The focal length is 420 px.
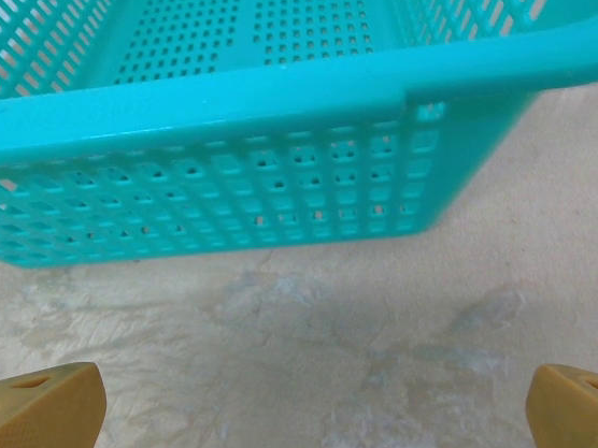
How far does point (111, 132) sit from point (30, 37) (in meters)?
0.214

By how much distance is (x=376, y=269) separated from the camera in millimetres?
174

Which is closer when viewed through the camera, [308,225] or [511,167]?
[308,225]

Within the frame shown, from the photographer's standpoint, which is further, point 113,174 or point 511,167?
point 511,167

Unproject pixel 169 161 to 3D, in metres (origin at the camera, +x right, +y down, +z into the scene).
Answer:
(-0.034, -0.016, 0.111)

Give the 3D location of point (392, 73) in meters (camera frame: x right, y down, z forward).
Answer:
(0.017, -0.028, 0.078)

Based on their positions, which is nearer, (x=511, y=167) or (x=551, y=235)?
(x=551, y=235)

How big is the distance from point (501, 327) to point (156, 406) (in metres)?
0.129

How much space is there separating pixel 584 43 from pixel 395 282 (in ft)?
0.362

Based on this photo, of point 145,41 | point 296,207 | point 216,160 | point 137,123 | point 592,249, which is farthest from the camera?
point 145,41

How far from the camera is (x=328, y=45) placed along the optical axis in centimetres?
26.8

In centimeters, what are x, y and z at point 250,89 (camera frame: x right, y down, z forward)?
(-0.9, -2.5, 8.1)

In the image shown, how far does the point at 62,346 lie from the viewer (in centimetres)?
17.3

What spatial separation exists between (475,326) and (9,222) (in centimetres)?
16.8

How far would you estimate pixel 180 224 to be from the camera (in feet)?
0.494

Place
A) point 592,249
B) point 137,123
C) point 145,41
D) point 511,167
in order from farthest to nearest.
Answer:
point 145,41
point 511,167
point 592,249
point 137,123

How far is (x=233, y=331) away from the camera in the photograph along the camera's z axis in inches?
6.54

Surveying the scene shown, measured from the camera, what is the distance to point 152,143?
84 millimetres

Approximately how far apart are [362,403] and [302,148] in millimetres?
89

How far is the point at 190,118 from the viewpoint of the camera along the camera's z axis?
0.081 m

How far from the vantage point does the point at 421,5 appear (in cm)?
23.6

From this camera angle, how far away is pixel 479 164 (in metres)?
0.128
